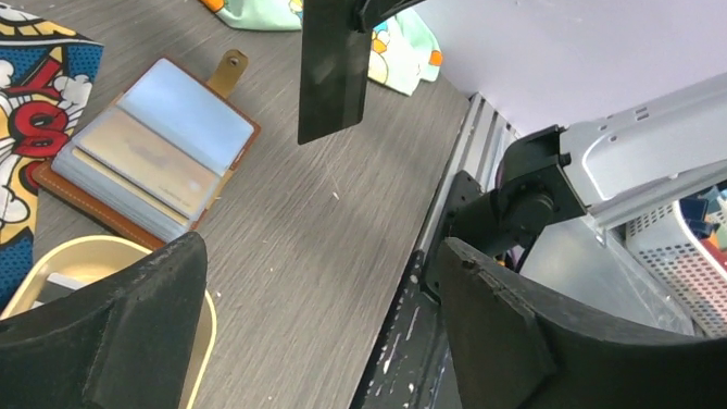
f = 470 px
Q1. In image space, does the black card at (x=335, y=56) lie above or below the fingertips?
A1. above

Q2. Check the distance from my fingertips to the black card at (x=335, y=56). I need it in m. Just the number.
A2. 0.125

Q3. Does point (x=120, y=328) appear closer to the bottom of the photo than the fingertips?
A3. yes

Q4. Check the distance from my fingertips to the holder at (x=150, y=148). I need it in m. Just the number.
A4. 0.227

